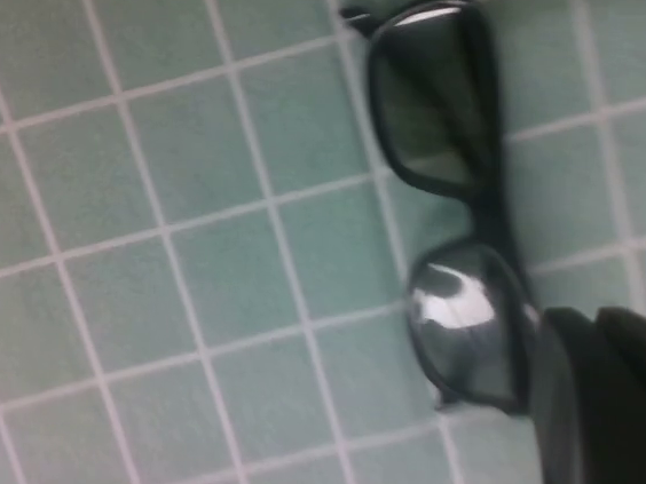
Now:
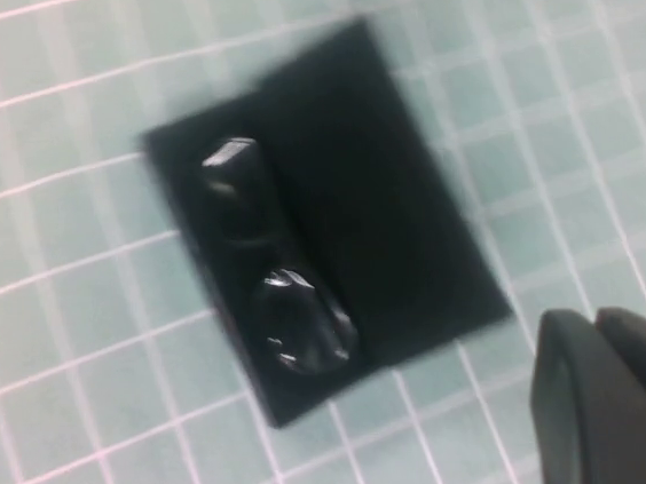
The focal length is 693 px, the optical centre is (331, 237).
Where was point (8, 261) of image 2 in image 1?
out of view
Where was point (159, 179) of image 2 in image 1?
out of view
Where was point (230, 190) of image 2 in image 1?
out of view
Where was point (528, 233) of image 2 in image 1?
out of view
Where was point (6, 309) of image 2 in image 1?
out of view
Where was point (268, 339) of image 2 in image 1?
out of view
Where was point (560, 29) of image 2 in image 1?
out of view
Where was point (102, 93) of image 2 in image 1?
out of view
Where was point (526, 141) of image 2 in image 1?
out of view
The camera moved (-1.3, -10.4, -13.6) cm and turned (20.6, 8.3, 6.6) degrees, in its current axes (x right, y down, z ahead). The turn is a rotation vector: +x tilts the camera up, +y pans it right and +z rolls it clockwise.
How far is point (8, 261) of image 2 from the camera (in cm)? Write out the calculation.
Match in image 1: out of view, so can't triangulate
Depth by eye ~ 37.8 cm
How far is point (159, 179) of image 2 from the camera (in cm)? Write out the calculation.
Match in image 1: out of view, so can't triangulate
Depth by eye ~ 38.5 cm
